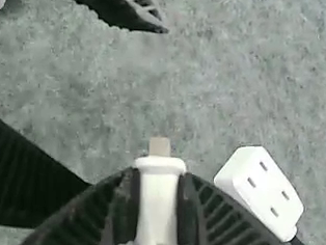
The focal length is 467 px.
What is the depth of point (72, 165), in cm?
22.6
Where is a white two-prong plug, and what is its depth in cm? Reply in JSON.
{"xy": [158, 216], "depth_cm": 11.7}
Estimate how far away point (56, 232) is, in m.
0.097
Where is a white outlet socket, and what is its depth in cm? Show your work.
Position in the image: (263, 190)
Edges: (230, 158), (300, 217)
Apparent span = √((300 - 230)² + (217 - 158)²) = 92 px
True span ≈ 5.1 cm
Distance from the camera = focal length × true span / apparent span = 467 × 5.1 / 92 = 25.9 cm
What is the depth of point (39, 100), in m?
0.226
